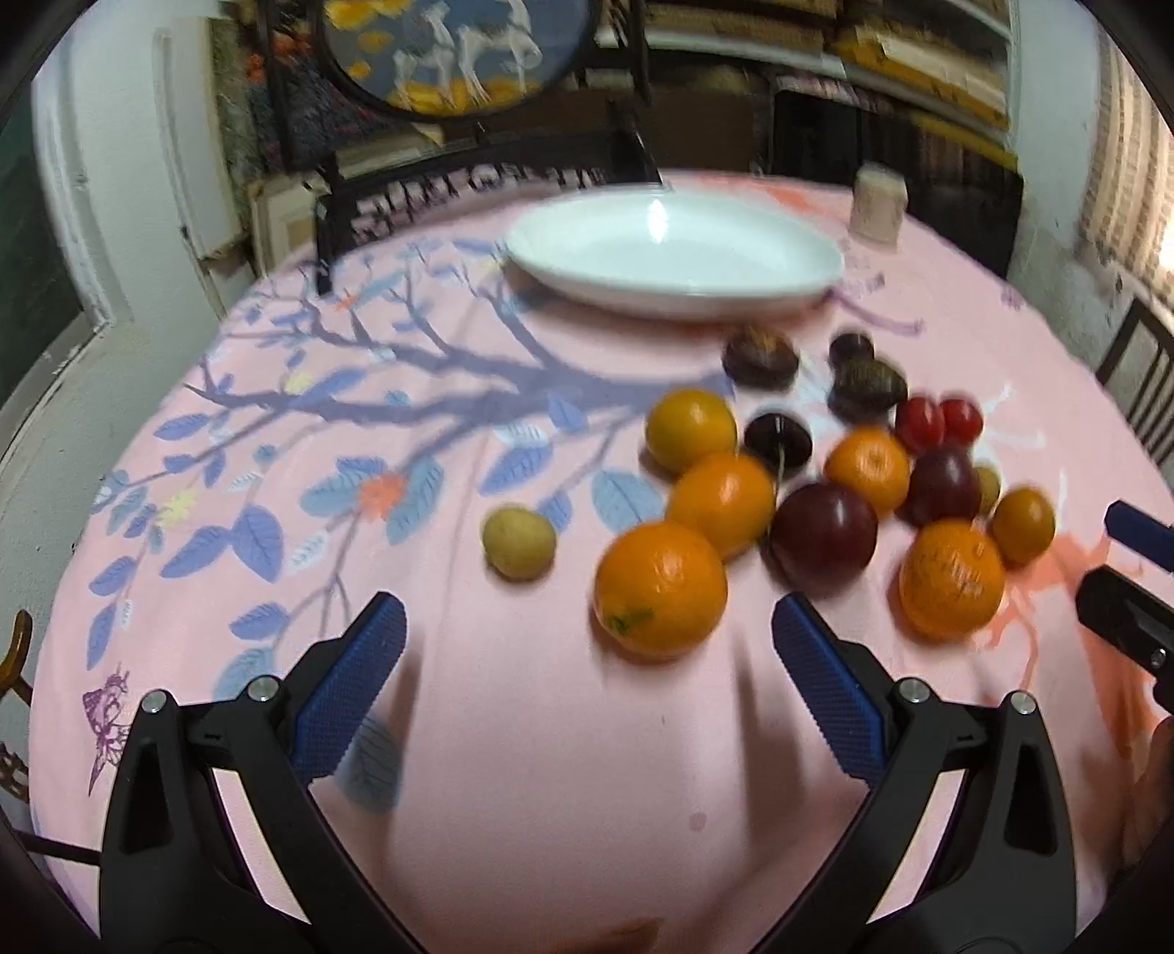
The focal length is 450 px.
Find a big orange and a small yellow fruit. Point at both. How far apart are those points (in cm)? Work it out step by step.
Big orange: at (659, 588), depth ≈ 11.5 cm
Small yellow fruit: at (518, 541), depth ≈ 14.6 cm
Gap across the image ≈ 4.2 cm
Depth gap = 14.6 − 11.5 = 3.1 cm
Total distance = √(gap across the image² + depth gap²) = √(4.2² + 3.1²) = 5.2 cm
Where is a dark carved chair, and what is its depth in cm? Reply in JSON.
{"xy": [478, 180], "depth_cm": 40.9}
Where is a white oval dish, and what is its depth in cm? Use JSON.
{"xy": [676, 254], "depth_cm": 32.9}
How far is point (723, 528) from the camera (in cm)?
13.8
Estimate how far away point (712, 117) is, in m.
0.88
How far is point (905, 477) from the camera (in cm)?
14.9
